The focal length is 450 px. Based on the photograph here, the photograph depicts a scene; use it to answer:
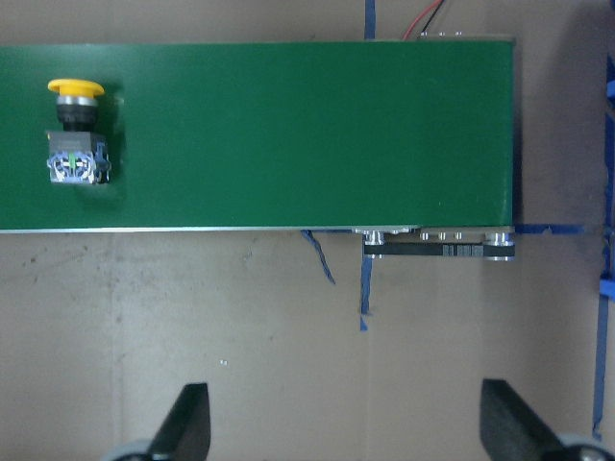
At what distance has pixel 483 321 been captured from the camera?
0.45 metres

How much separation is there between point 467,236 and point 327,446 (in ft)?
0.83

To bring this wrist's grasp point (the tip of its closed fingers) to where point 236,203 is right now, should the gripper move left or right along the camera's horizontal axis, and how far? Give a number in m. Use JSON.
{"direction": "left", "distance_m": 0.072}

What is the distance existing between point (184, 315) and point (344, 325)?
0.16 m

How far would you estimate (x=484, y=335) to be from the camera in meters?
0.45

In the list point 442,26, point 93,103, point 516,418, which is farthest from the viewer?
point 442,26

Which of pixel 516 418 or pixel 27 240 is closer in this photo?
pixel 516 418

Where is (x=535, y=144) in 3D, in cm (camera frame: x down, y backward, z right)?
(-8.4, -43.6, 22.1)

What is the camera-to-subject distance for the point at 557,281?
17.44 inches

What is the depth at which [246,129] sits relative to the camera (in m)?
0.37

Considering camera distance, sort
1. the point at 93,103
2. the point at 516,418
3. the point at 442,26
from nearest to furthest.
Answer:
the point at 516,418 < the point at 93,103 < the point at 442,26

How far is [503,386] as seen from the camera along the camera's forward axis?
136 millimetres

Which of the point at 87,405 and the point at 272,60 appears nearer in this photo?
the point at 272,60

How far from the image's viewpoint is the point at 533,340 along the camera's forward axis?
0.45m

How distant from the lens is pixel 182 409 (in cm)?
12.7

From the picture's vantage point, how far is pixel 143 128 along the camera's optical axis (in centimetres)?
36.9

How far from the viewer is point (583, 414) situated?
1.474ft

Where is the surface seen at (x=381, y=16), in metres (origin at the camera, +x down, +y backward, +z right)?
(-0.206, -0.430, 0.069)

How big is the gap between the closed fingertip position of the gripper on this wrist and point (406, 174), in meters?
0.24

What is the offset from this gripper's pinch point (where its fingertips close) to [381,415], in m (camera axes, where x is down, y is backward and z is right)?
(0.128, -0.289, 0.060)

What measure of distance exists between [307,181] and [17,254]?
303 millimetres

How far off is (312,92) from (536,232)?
261 mm

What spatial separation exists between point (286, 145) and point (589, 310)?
34.2 centimetres

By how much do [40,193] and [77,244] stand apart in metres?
0.08

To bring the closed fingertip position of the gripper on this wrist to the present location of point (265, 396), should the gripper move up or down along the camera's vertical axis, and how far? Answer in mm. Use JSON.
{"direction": "down", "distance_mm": 109}

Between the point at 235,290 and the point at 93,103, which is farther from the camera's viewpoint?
the point at 235,290

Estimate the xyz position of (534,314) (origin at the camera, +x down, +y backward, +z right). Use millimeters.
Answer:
(84, -445, 224)
